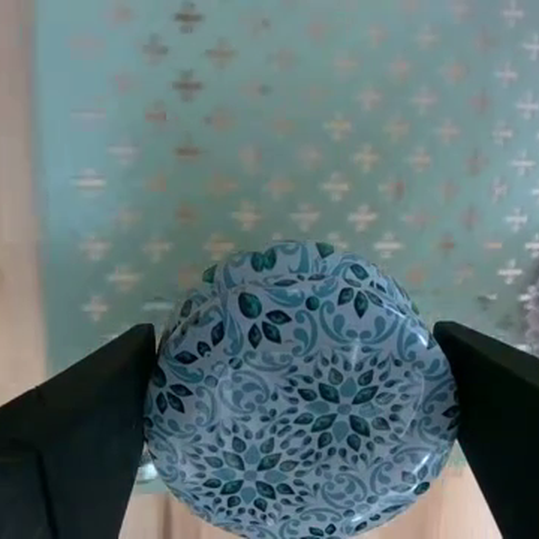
### The gripper should point straight at the tray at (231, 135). How far must it move in each in-plane direction in cm? Return JSON. Use signs: + is right and up.
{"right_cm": -1.8, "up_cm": 4.4}

### how far do the fingers have to go forward to get to the tray
(Unit: cm) Return JSON.
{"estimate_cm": 3.1}

### How far do I shift left or right to line up with the blue-patterned holder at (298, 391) in cm? Return JSON. Positive means right.
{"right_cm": -0.3}

